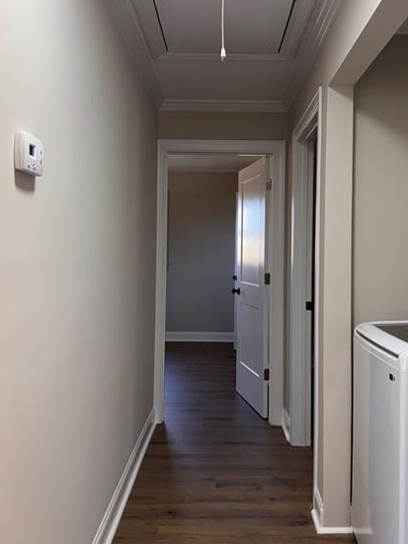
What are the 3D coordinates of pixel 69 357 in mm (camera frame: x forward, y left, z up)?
(1554, 435, -276)

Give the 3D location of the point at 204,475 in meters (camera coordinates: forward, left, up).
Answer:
(2.75, 0.00, -1.16)

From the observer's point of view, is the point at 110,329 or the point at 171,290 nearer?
the point at 110,329

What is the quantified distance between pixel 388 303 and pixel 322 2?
138cm

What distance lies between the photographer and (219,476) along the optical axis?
9.00ft

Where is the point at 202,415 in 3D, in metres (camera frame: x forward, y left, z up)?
(3.70, 0.01, -1.11)

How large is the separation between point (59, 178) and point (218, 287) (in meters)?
5.14

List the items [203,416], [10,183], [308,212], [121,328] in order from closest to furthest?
1. [10,183]
2. [121,328]
3. [308,212]
4. [203,416]

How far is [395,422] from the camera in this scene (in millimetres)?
1595

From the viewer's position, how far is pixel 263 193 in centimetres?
365

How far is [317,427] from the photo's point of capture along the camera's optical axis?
232cm

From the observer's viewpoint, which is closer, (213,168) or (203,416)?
(203,416)

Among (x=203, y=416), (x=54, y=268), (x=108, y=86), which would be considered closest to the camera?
(x=54, y=268)

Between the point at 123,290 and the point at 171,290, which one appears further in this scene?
the point at 171,290

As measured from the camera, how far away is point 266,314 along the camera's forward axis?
3586 millimetres

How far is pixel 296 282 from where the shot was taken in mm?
3090

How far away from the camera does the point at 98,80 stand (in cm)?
180

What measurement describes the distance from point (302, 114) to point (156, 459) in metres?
2.29

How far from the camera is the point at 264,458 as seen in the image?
296 cm

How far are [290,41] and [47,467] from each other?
86.7 inches

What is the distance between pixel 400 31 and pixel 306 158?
1.03m

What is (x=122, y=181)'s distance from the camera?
2275mm

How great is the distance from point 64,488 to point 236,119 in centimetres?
269
